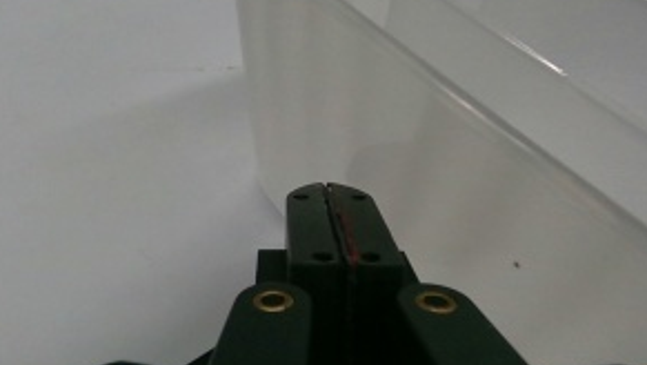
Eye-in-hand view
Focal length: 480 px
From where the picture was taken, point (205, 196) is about 162 millimetres away.
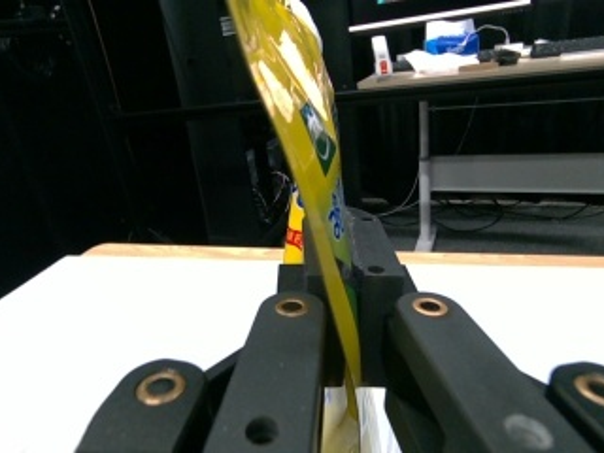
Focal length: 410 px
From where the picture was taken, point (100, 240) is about 1451 millimetres away.
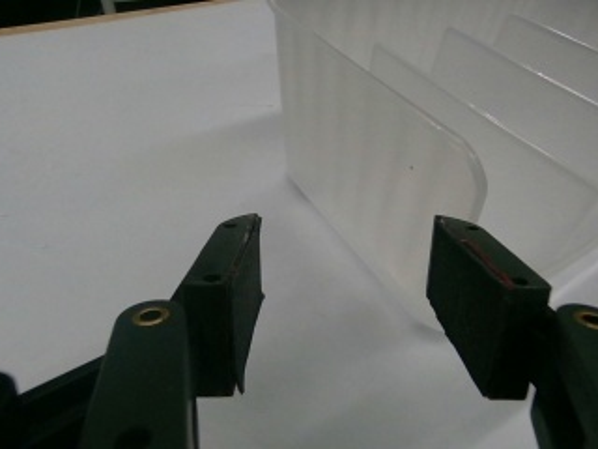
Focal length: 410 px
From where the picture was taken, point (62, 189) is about 206 millimetres away.
